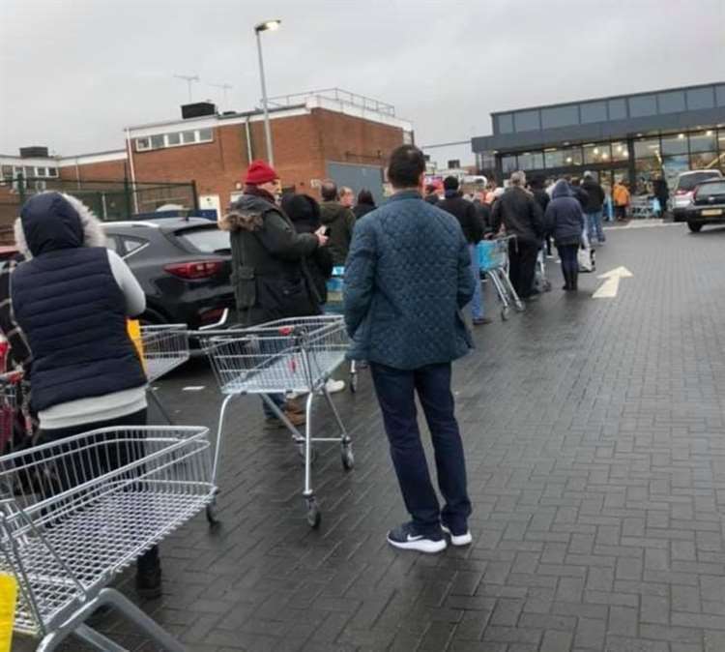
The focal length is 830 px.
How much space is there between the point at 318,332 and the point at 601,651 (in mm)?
2462

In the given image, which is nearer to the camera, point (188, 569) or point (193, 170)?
point (188, 569)

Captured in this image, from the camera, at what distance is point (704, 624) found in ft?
10.9

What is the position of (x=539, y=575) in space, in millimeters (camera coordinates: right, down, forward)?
(829, 1163, 3855)

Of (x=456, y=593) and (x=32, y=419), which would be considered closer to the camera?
(x=456, y=593)

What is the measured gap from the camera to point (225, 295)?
9.13 meters

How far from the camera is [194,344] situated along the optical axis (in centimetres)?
906

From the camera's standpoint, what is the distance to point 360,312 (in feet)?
13.4

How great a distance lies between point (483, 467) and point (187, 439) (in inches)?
106

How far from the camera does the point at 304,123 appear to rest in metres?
46.7

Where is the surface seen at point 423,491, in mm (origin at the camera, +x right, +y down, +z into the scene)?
(311, 839, 4176)

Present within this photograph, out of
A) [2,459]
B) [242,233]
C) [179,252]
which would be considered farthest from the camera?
[179,252]

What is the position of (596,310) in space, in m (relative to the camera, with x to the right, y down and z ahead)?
(3.21, -0.22, 11.31)

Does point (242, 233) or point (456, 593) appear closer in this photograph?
point (456, 593)

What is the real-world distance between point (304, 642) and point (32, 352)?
1.78 m

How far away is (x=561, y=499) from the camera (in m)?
4.73

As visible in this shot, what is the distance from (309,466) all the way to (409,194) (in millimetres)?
1669

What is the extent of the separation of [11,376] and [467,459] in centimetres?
291

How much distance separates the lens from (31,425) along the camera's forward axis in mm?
4863

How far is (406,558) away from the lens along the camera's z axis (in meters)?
4.14

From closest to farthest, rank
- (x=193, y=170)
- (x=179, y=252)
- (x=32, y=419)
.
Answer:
(x=32, y=419), (x=179, y=252), (x=193, y=170)

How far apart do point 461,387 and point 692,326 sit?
3.52m

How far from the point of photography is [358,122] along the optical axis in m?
51.5
